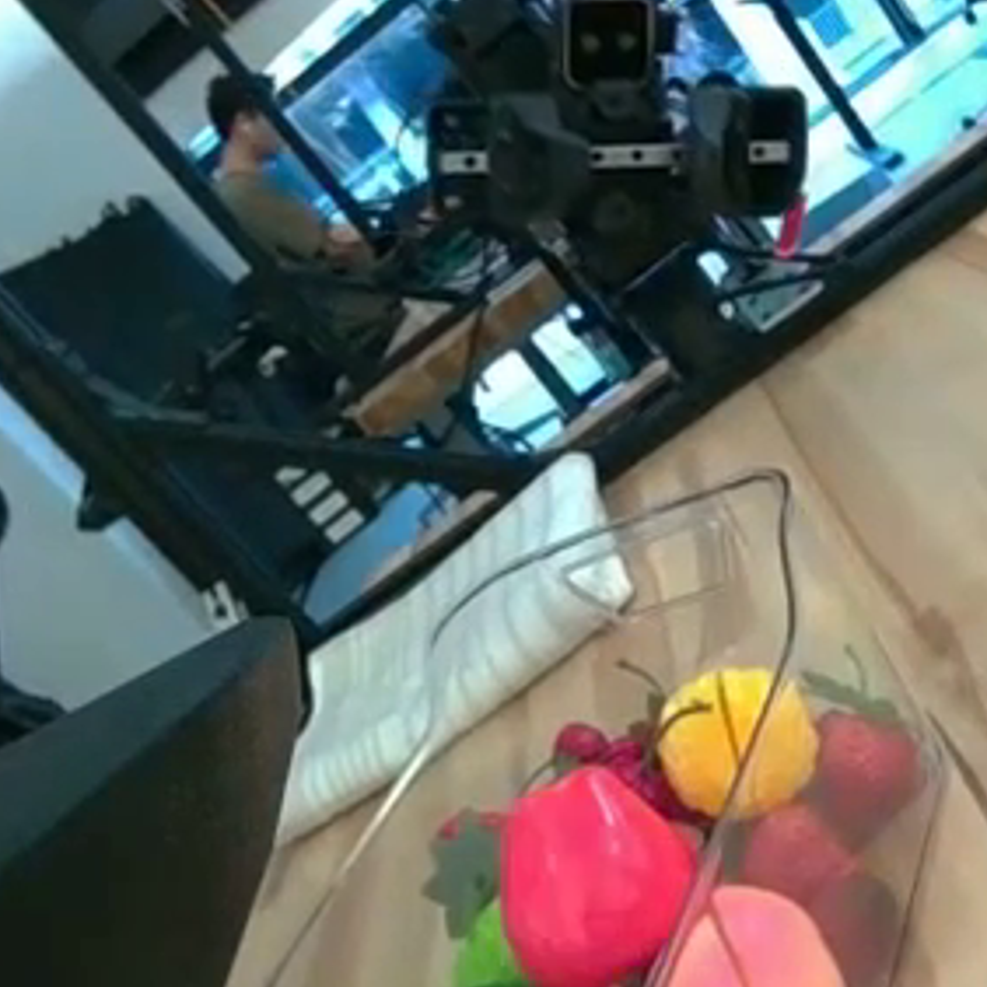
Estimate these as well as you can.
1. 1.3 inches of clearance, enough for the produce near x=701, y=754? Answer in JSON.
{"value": false}
